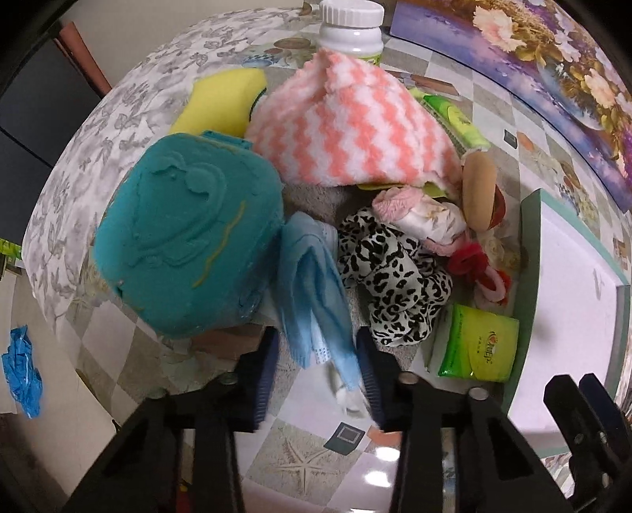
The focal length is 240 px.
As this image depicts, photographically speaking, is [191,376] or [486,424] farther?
[191,376]

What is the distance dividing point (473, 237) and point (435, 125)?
90 mm

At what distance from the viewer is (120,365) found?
15.0 centimetres

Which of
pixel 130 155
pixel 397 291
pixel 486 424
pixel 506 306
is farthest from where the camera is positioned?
pixel 130 155

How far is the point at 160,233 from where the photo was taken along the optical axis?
0.247ft

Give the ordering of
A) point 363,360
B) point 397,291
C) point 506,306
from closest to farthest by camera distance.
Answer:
point 363,360, point 397,291, point 506,306

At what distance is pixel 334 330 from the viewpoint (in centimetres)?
10.0

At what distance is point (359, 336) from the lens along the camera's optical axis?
4.28 inches

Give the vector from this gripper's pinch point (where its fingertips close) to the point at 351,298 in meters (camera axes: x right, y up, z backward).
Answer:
(0.024, 0.017, -0.025)

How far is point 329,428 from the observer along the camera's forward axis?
0.14 meters

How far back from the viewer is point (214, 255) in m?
0.07

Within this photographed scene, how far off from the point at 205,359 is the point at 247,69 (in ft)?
0.85

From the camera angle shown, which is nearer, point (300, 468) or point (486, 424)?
point (486, 424)

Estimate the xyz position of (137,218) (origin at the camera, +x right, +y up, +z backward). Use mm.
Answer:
(-71, 21, -77)

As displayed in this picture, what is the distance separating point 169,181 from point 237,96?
13.9 centimetres

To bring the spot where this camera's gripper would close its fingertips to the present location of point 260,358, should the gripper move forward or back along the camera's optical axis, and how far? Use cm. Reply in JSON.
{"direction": "back", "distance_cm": 3.9}

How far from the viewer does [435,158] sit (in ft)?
0.40

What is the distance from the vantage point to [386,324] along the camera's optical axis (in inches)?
5.01

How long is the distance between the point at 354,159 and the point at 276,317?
10.7 cm

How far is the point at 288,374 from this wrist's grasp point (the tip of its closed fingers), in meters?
0.04

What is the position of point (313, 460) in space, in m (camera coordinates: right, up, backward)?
(-0.001, -0.135, -0.134)

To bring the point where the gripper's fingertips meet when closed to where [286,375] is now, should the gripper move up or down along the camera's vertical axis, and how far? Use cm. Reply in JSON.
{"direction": "down", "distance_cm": 3.3}

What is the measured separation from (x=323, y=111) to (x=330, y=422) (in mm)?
192

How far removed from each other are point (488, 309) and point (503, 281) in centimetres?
2.8

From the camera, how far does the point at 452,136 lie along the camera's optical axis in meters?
0.15

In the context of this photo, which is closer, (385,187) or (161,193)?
(161,193)

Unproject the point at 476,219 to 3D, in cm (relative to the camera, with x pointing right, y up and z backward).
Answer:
(8.9, 2.8, -11.1)
